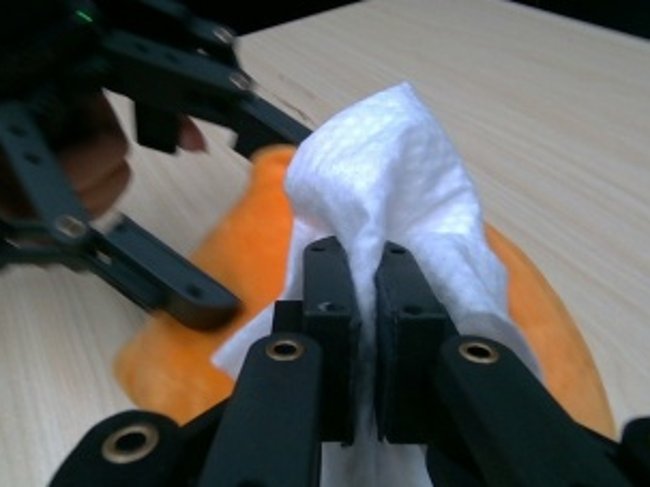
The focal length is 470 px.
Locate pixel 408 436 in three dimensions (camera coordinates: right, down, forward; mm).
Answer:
(13, 31, 76)

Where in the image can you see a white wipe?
(389,166)

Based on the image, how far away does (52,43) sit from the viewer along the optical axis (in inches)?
5.58

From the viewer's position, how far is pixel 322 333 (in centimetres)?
7.3

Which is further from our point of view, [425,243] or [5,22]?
[5,22]

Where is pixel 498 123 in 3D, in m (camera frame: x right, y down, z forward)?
(0.132, -0.092, 0.359)

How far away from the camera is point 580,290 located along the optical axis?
241 millimetres

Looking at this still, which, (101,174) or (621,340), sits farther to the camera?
(621,340)

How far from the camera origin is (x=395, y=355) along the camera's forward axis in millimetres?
73

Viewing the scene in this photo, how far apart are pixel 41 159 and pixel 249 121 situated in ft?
0.213

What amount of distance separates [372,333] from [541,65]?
431 millimetres

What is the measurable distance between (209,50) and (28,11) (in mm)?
57

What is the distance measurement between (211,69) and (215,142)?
208 mm

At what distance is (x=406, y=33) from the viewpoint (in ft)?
1.642

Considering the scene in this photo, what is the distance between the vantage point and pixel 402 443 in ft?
0.251

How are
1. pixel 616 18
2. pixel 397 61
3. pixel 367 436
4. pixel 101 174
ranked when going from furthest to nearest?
1. pixel 616 18
2. pixel 397 61
3. pixel 101 174
4. pixel 367 436

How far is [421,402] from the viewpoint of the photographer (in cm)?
7.5

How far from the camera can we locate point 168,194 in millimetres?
314
